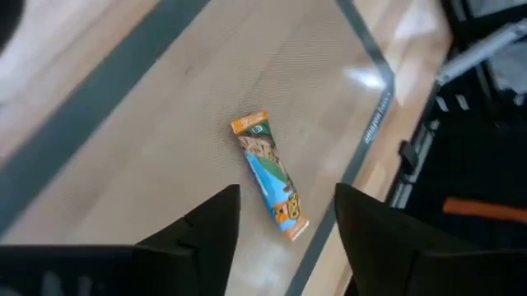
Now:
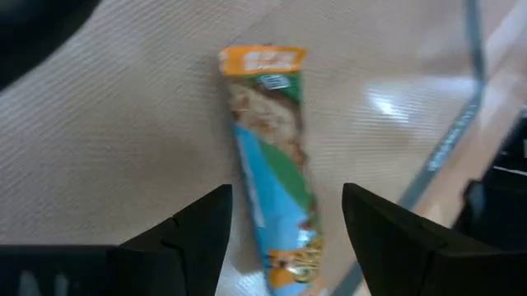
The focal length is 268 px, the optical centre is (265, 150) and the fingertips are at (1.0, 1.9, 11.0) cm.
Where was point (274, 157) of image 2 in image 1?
[265, 162]
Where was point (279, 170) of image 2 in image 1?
[268, 167]
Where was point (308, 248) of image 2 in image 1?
[291, 200]
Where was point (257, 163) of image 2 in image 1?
[257, 166]
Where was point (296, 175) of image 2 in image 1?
[277, 167]
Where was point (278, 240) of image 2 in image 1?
[276, 199]
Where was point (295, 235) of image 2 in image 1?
[283, 195]
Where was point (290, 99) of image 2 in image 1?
[265, 135]
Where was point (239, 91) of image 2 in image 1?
[243, 138]
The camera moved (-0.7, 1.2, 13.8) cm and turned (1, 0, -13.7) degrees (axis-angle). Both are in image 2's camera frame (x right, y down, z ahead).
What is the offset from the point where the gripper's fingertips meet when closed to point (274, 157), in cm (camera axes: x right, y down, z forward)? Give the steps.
Match in image 1: (265, 162)
Lens distortion: small, but the shift is too small to rely on once the turn is undone
Depth ~ 11.1 cm
Right of the camera = (x - centre x) * depth / focal length = (274 - 265) * 11.1 / 268 = 0.4 cm
Down from the camera = (y - centre y) * depth / focal length = (157 - 150) * 11.1 / 268 = 0.3 cm
From the fingertips = (right, down, depth) - fingertips = (0.4, 0.3, 11.1) - (1.0, 1.9, 11.0) = (-0.6, -1.6, 0.1) cm
Between the fingers? maybe
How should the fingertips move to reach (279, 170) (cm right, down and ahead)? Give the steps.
Match in image 1: (268, 167)
Lens distortion: small, but the shift is too small to rely on once the turn is undone
Depth ~ 11.2 cm
Right of the camera = (x - centre x) * depth / focal length = (279 - 265) * 11.2 / 268 = 0.6 cm
Down from the camera = (y - centre y) * depth / focal length = (170 - 150) * 11.2 / 268 = 0.8 cm
From the fingertips = (right, down, depth) - fingertips = (0.6, 0.8, 11.2) - (1.0, 1.9, 11.0) = (-0.4, -1.1, 0.2) cm
Between the fingers? maybe
